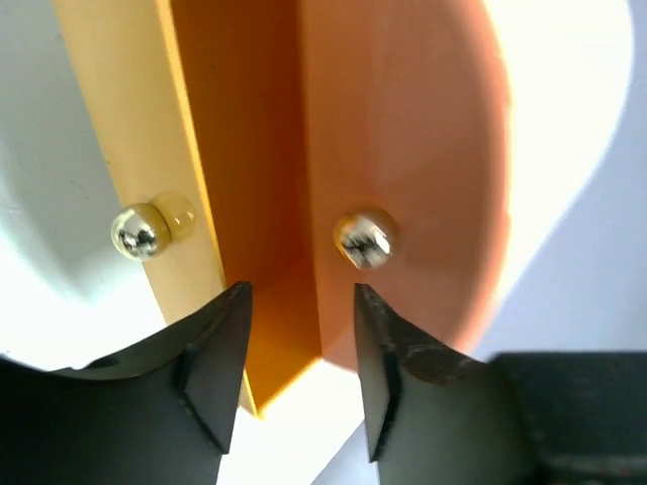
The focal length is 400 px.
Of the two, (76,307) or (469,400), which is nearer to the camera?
(469,400)

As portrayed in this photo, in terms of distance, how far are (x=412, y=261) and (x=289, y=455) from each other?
597mm

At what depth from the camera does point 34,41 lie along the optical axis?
0.736 feet

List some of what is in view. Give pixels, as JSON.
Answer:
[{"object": "orange drawer", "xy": [404, 152]}]

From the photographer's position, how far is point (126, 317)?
0.330 metres

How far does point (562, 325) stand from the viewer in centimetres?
58.1

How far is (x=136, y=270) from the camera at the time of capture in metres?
0.322

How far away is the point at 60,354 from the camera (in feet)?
0.979

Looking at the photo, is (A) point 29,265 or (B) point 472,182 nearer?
(B) point 472,182

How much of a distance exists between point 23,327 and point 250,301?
0.220 m

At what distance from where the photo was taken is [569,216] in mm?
484

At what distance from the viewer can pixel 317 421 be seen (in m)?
0.672

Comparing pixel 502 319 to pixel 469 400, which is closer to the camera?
pixel 469 400

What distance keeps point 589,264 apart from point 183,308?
51.3 centimetres

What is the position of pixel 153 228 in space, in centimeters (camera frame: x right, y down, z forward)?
(-6.5, -0.7, 15.8)

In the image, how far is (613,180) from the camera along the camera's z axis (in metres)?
0.431

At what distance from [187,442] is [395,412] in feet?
0.136

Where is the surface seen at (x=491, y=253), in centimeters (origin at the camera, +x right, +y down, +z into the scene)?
(5.8, 0.2, 13.1)
